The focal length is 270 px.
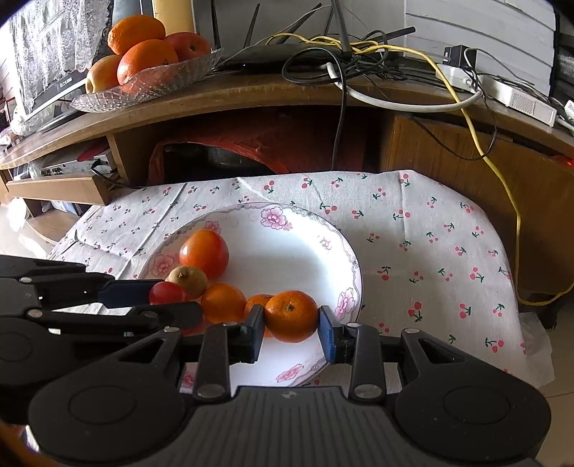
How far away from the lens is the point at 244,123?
1.249 ft

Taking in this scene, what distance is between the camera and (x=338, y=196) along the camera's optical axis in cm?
28.7

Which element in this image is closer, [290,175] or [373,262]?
[373,262]

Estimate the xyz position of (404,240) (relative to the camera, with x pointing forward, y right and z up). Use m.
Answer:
(0.247, 0.114, 0.009)

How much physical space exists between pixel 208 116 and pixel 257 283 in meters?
0.339

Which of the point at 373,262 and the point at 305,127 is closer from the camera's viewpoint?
the point at 373,262

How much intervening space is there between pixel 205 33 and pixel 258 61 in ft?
0.755

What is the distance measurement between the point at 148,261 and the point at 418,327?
23.4cm

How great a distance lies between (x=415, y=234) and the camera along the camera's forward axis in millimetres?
249

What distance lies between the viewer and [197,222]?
0.249 metres

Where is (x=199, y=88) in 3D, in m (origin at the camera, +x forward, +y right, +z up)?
(0.280, -0.113, 0.203)

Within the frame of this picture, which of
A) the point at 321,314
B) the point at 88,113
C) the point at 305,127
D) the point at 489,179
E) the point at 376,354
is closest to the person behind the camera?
the point at 376,354

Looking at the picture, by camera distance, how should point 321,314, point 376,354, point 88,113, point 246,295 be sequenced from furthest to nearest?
point 88,113 → point 246,295 → point 321,314 → point 376,354

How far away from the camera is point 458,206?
0.805 ft

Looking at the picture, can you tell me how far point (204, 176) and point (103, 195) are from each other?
0.176 metres

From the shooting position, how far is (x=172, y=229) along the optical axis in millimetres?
300

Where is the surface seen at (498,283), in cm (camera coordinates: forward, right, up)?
(19.2, 19.4, -3.1)

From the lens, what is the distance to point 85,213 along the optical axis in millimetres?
356

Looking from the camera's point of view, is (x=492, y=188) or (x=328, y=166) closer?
(x=492, y=188)

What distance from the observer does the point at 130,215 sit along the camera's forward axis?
331 mm

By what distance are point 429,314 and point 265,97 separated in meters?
0.262

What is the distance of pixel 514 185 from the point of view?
23.4 centimetres

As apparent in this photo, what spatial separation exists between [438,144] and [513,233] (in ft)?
0.541
